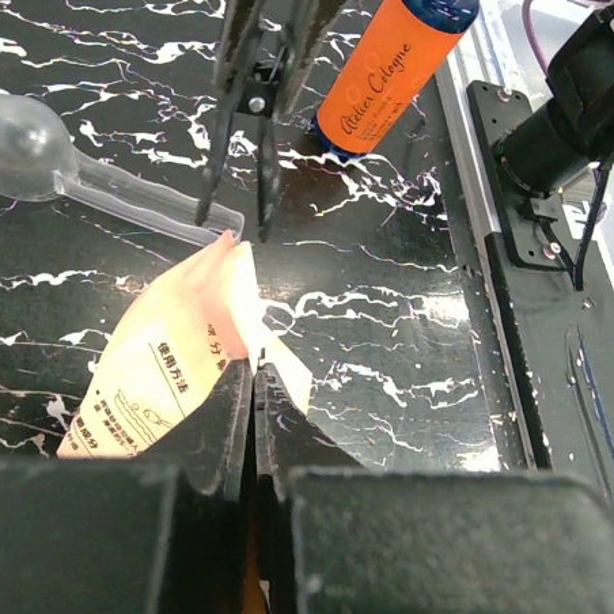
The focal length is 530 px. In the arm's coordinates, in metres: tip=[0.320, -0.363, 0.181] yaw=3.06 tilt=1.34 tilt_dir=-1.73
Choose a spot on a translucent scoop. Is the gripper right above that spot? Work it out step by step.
Translucent scoop: pixel (2, 143)
Going straight down, the gripper lands at: (251, 376)
Offset right in the picture: about -0.114 m
Offset up in the picture: about 0.169 m
Picture right, in the arm's axes = (cos(yaw), sin(yaw)) = (cos(3.06), sin(3.06)) = (-0.997, 0.082)
Picture up, in the arm's axes = (-sin(yaw), cos(yaw)) = (-0.082, -0.997)
Move = offset right * picture right + offset up * picture up = -0.114 * (-0.997, 0.082) + 0.169 * (-0.082, -0.997) = (0.100, -0.178) m
New position = tip + move = (0.320, -0.363) + (0.100, -0.178) = (0.420, -0.541) m
Length of the move = sqrt(0.100^2 + (-0.178)^2) = 0.204 m
Lined up (within 0.02 m)? 0.204 >= 0.02, so no
